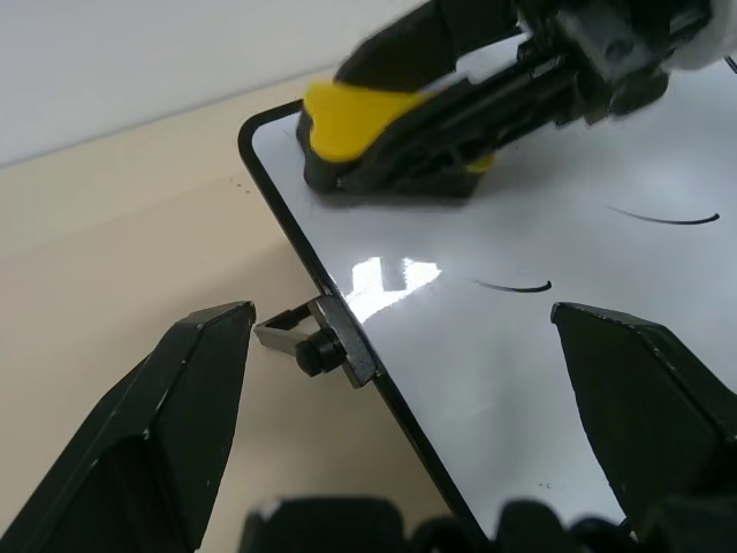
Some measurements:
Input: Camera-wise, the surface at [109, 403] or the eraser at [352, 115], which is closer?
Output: the surface at [109, 403]
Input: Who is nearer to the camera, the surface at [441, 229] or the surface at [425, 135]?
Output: the surface at [425, 135]
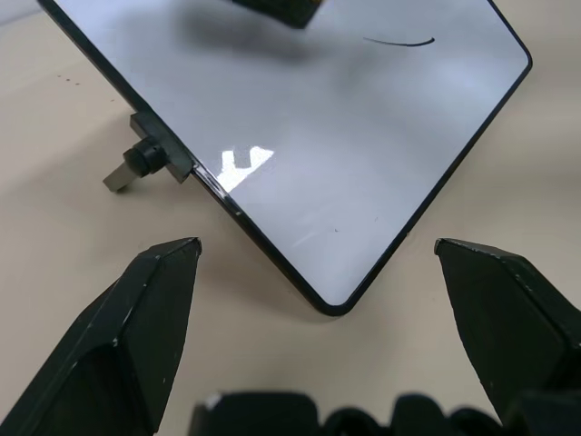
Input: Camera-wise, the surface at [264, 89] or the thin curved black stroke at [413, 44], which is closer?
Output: the surface at [264, 89]
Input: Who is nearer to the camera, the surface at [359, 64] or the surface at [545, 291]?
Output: the surface at [545, 291]
